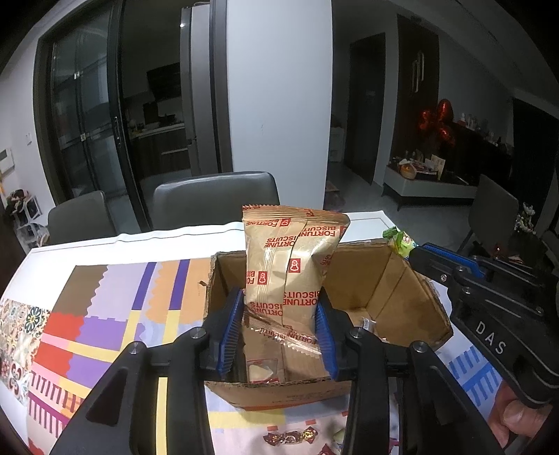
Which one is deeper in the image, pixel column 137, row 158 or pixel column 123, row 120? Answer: pixel column 137, row 158
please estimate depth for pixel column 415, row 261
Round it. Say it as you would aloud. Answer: thirteen centimetres
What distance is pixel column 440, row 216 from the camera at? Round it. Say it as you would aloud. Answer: two hundred centimetres
